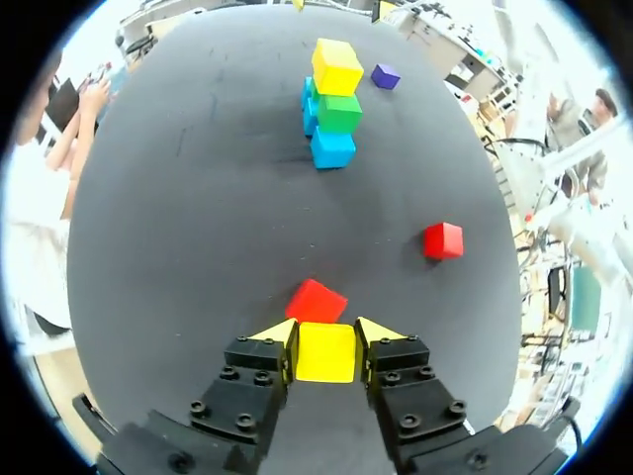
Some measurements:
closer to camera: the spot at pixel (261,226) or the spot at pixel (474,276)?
The spot at pixel (261,226)
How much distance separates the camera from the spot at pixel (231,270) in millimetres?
About 153 millimeters
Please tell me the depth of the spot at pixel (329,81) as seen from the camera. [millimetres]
About 128 millimeters
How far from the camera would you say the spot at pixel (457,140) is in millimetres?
About 272 millimeters
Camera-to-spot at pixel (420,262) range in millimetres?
About 198 millimeters
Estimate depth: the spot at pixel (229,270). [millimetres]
About 153 millimeters
